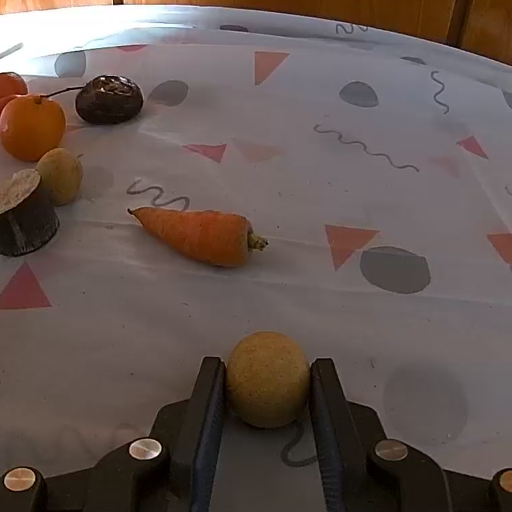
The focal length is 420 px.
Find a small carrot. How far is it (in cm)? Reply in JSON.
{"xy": [209, 237], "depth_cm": 15.4}
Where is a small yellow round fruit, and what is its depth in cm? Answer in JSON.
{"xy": [266, 366], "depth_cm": 10.9}
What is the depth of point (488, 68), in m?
0.37
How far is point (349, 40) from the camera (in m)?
0.38
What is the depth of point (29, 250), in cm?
15.4
